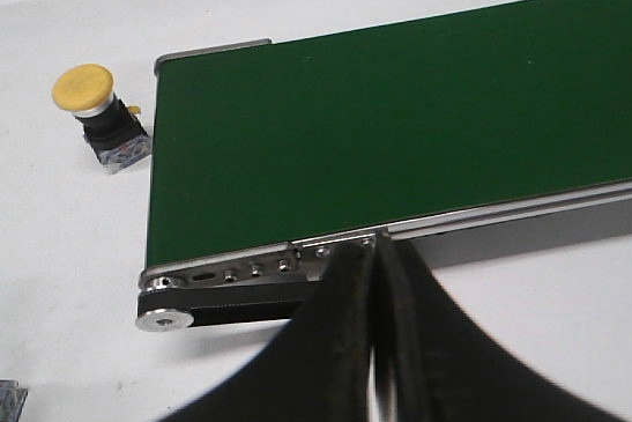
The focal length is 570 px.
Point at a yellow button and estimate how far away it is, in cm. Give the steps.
Location: (83, 88)
Endpoints: (53, 92), (112, 82)
Apparent span = sqrt((112 - 53)**2 + (92 - 82)**2) = 60 px
Real span ~ 3.7 cm
Distance from the camera = focal length * real span / apparent span = 570 * 3.7 / 60 = 35.1 cm
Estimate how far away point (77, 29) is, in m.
0.509
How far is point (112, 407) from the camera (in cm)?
32.7
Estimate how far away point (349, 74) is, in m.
0.368
